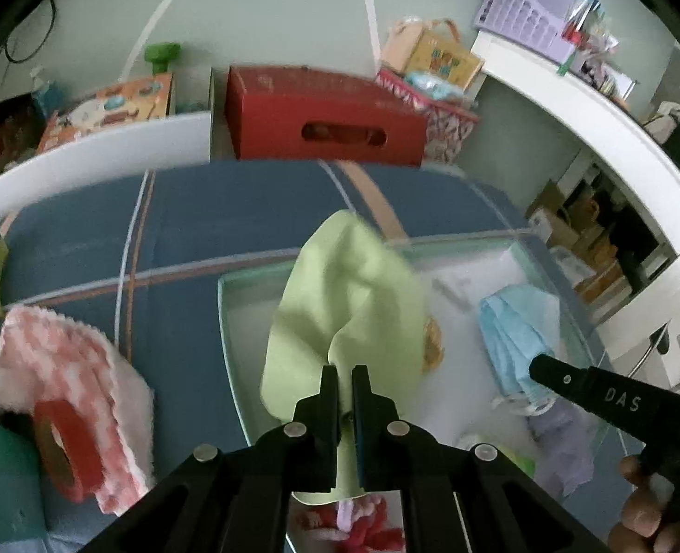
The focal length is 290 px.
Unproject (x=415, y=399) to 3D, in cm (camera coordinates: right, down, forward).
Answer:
(4.8, 7.7, 16.3)

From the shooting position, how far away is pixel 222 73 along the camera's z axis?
0.439 meters

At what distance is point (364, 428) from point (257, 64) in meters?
0.636

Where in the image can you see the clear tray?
(231, 316)

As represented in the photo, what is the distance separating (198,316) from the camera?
16.1cm

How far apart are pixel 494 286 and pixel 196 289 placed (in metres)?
0.260

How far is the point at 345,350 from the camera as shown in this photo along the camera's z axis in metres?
0.129

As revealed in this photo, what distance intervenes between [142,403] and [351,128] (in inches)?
17.20

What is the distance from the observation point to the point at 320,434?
77mm

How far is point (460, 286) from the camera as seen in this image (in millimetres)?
237

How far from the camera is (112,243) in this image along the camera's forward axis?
0.568 ft

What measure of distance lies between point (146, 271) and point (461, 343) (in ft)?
0.782

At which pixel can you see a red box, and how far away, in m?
[313,116], 0.368 m

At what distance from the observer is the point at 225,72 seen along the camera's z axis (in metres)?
0.440

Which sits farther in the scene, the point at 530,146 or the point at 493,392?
the point at 530,146

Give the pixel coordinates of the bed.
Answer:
(87, 223)

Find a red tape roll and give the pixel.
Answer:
(71, 451)

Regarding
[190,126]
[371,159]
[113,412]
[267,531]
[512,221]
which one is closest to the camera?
[267,531]

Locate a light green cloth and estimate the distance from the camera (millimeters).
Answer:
[341,307], 156 millimeters

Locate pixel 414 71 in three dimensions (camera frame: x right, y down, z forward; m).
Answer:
(0.160, -0.451, 0.488)

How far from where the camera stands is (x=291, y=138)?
370 millimetres

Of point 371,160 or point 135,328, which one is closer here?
point 135,328

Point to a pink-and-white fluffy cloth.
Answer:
[63, 353]
